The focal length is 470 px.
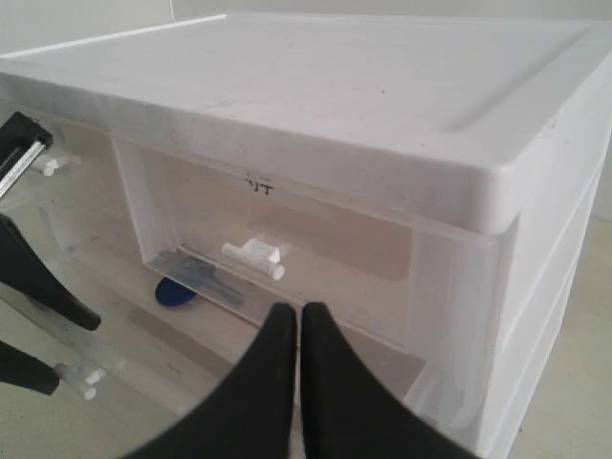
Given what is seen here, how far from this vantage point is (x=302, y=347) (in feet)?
0.32

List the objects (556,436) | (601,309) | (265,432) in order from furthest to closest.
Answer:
(601,309) → (556,436) → (265,432)

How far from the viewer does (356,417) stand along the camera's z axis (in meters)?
0.07

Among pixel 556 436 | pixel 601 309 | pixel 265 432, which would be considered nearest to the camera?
pixel 265 432

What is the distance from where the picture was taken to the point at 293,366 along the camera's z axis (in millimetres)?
92

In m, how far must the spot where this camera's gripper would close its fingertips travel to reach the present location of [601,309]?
0.41

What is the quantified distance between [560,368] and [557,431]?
0.06 meters

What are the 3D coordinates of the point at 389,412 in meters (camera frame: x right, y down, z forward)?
(0.013, 0.030, 0.071)

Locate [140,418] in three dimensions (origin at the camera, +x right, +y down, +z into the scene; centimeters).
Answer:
(-10.9, 13.7, 31.5)

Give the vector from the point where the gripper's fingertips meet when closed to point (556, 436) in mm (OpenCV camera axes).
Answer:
(163, 113, 186)

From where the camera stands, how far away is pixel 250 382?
0.260 feet

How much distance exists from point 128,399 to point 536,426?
0.903 feet

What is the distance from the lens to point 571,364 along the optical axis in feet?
1.19

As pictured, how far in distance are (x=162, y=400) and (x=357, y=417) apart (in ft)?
0.97

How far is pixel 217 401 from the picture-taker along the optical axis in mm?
74

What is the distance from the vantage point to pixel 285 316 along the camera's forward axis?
0.349 feet

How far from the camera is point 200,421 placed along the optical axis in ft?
0.22

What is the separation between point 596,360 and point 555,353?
0.097ft

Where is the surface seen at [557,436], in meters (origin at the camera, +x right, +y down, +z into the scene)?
(0.163, 0.145, 0.307)

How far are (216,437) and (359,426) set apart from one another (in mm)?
20

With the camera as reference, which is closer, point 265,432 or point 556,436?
point 265,432

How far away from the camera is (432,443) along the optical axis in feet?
0.20

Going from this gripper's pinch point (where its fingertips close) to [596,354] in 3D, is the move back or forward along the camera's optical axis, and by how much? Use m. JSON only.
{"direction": "forward", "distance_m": 0.253}

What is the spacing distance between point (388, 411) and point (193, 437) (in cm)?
2.9

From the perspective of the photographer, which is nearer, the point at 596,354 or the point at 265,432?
the point at 265,432
